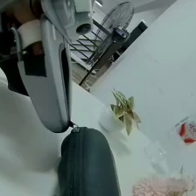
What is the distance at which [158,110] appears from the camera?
29.57 inches

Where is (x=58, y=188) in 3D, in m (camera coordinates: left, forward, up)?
(0.044, 0.115, -0.096)

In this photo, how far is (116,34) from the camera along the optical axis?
63.05 inches

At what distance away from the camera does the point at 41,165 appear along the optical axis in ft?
0.413

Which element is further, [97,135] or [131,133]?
[131,133]

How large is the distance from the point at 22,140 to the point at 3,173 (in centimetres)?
4.8

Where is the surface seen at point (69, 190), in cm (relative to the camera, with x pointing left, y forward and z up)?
(2.3, 8.6, -7.3)

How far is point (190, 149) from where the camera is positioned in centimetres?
45.8

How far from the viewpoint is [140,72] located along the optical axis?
3.982 ft

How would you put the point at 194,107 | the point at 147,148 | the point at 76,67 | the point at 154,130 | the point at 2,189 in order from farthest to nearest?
1. the point at 76,67
2. the point at 154,130
3. the point at 194,107
4. the point at 147,148
5. the point at 2,189

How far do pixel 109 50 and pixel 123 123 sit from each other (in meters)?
1.659

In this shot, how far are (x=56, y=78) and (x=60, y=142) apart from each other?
103 mm

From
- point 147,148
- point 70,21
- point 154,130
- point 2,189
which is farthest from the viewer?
point 154,130

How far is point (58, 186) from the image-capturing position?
118mm

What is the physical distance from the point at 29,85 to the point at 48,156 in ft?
0.295

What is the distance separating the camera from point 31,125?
16.3 cm

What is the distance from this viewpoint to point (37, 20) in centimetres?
9.8

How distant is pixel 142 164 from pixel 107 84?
4.902 ft

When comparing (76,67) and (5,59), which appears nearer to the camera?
(5,59)

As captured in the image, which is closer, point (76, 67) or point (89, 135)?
point (89, 135)

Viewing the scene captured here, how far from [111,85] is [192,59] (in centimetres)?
93.0

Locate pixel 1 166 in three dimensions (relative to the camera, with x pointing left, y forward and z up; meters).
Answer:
(0.094, 0.095, -0.061)

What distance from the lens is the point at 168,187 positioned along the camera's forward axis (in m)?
0.166
